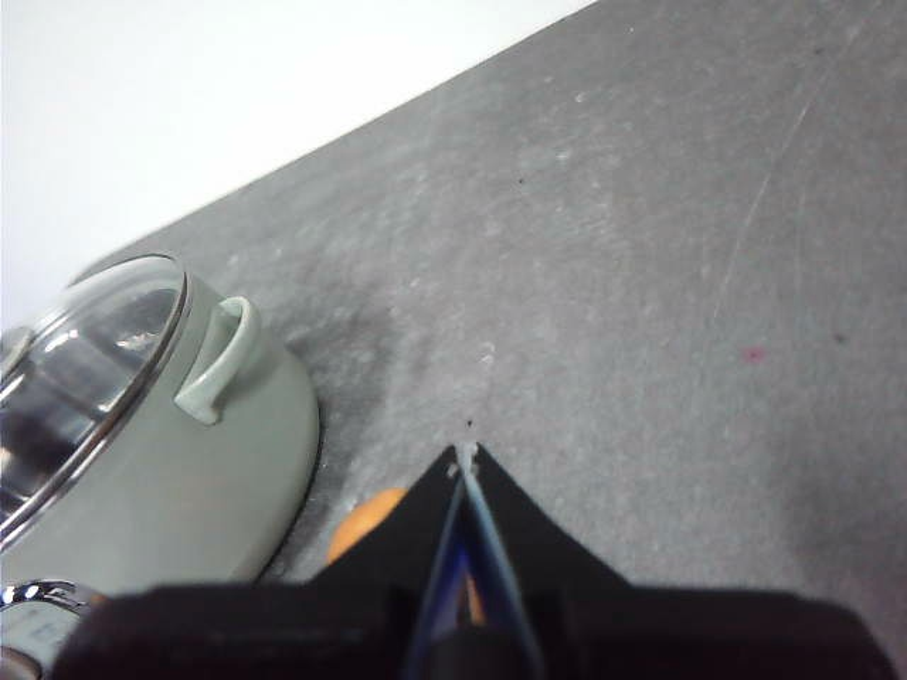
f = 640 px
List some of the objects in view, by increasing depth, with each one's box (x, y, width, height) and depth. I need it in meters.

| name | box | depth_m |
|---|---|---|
| shiny metal object | [0, 579, 105, 37] | 0.301 |
| green pot with lid | [0, 255, 319, 409] | 0.311 |
| shiny metal object | [0, 255, 191, 297] | 0.449 |

